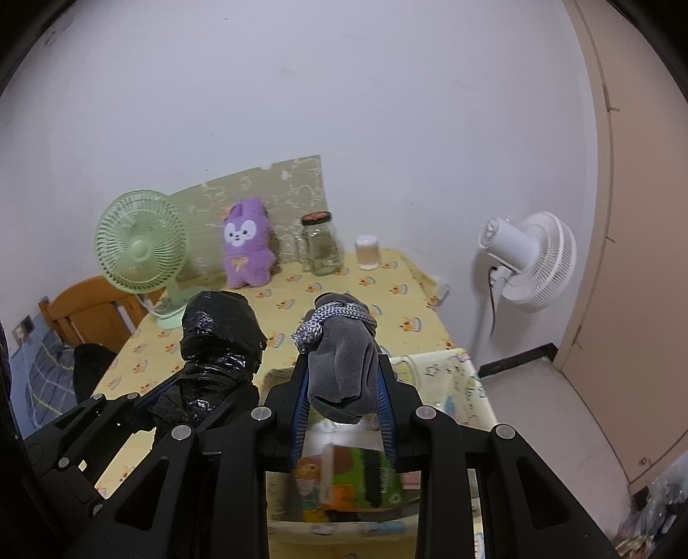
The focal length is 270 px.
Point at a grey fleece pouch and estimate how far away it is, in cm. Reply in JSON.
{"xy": [342, 361], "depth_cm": 9.8}
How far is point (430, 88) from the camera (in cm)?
51.7
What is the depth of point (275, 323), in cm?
49.8
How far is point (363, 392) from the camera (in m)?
0.09
